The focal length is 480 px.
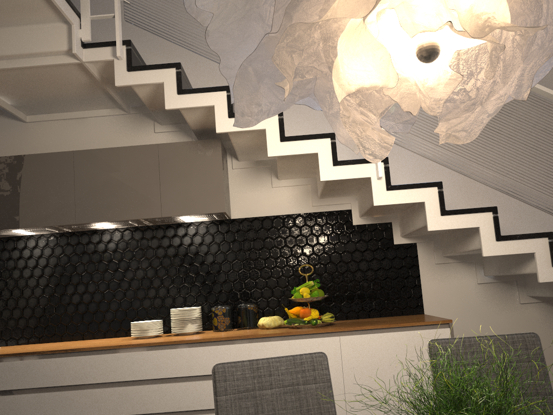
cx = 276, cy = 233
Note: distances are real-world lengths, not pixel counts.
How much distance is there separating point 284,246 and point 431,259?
3.66 feet

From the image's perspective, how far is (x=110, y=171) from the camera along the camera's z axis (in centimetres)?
336

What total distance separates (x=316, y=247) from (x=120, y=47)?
1.89 metres

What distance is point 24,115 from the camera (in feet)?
12.2

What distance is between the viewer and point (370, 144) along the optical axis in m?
1.17

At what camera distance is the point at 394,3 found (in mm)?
1026

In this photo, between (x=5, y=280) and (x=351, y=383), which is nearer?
(x=351, y=383)

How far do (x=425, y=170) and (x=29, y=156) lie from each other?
291cm

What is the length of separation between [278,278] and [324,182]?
35.1 inches

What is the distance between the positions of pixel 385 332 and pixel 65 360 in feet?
6.56

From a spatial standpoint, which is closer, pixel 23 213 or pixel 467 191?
pixel 23 213

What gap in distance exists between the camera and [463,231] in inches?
123

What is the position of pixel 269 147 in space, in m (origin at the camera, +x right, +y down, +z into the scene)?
(-0.04, -0.51, 2.81)

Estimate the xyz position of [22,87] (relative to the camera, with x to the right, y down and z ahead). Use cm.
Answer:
(-174, -100, 328)

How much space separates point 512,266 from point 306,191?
152 cm

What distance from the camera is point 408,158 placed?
369 centimetres

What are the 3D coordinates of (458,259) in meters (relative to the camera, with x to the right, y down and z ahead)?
(1.36, 0.19, 3.58)

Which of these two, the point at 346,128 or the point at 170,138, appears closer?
the point at 346,128

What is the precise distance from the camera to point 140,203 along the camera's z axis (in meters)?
3.33

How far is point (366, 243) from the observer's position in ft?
11.8

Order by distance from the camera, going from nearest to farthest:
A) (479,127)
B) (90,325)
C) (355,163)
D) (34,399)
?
(479,127)
(355,163)
(34,399)
(90,325)

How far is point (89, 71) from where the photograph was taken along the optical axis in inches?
123

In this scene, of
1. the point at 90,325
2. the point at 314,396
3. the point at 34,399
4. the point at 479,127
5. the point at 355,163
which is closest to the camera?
the point at 479,127
